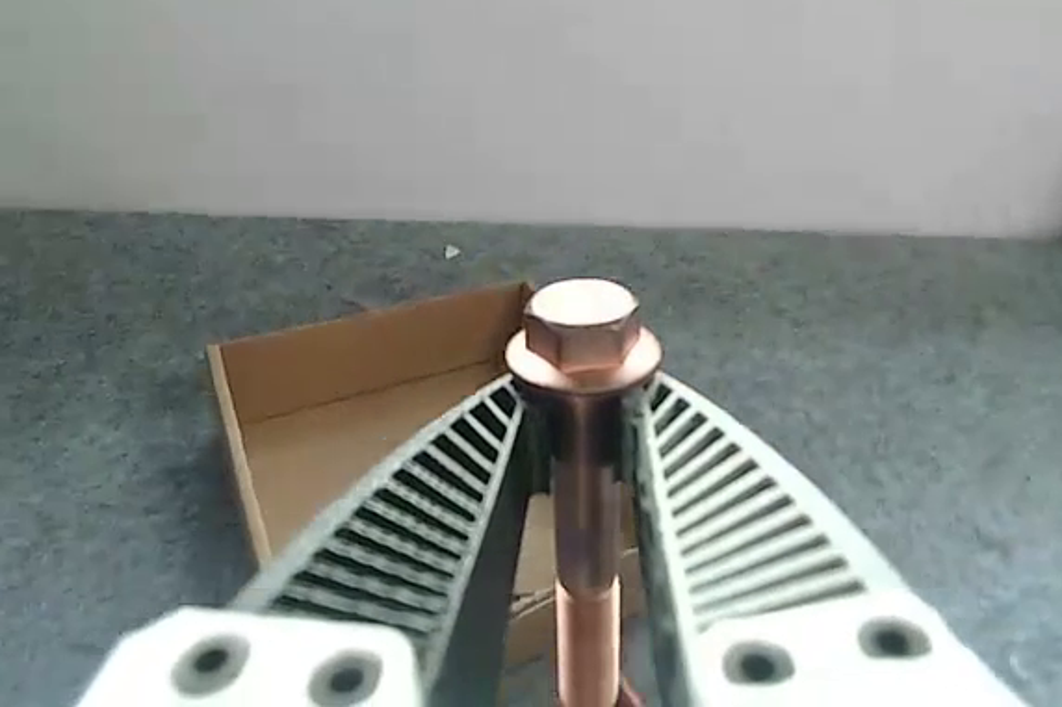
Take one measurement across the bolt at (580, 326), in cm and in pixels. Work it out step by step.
Real size ~ 1.7 cm
Endpoints: (524, 333), (638, 320)
Apparent size = sqrt((638 - 524)**2 + (333 - 320)**2) = 115 px
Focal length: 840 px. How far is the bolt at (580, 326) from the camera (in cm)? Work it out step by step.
Depth = focal length * real size / apparent size = 840 * 1.7 / 115 = 12.4 cm
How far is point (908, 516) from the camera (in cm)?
40.4
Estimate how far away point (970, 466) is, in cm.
44.0
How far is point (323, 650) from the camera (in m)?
0.074
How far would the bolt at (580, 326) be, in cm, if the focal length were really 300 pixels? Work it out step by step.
Depth = focal length * real size / apparent size = 300 * 1.7 / 115 = 4.4 cm
